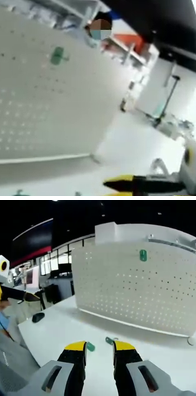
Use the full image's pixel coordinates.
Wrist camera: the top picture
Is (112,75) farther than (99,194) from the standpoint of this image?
Yes

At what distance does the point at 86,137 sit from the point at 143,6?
133.50 inches

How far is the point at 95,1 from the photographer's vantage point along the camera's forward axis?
9.025ft

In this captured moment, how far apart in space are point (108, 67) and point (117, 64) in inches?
1.73

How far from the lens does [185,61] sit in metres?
5.238

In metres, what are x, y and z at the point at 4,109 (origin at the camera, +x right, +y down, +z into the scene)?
(-0.211, 0.024, 0.361)

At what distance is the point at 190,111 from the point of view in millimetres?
4741

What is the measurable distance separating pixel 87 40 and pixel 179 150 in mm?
1392

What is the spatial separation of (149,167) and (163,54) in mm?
5247

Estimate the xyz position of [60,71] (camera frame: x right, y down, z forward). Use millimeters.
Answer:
(-93, -66, 433)

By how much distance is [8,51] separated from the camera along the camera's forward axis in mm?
318

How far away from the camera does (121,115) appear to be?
1846mm

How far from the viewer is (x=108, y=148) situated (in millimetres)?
855

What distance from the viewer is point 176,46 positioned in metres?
4.444

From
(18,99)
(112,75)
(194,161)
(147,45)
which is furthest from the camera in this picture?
(147,45)

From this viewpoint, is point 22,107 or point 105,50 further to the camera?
point 105,50

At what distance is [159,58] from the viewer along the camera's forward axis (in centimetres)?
549.9
